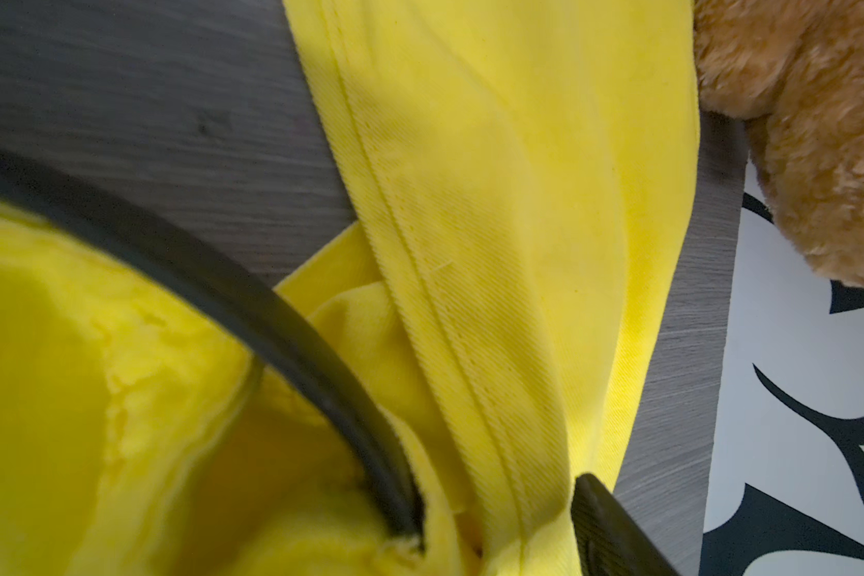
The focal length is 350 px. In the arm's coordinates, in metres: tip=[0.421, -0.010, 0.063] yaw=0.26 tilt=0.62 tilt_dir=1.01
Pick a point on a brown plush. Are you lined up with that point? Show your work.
Brown plush: at (843, 63)
Where the gripper would land if lowered straight down: (426, 421)
Offset right in the image ~ 0.148 m
Offset up in the image ~ 0.131 m
Image right, in the arm's axes = (cos(yaw), sin(yaw)) = (cos(0.26), sin(0.26)) = (0.966, 0.257)
Image up, in the arm's axes = (-sin(yaw), cos(yaw)) = (-0.257, 0.966)
Move = offset right * image right + offset up * image up = 0.148 * (0.966, 0.257) + 0.131 * (-0.257, 0.966) = (0.109, 0.165) m
Goal = tip + move = (0.421, -0.010) + (0.109, 0.165) = (0.530, 0.155) m
Length of the move = sqrt(0.109**2 + 0.165**2) = 0.198 m
Lined up (within 0.02 m)? 0.198 >= 0.02, so no
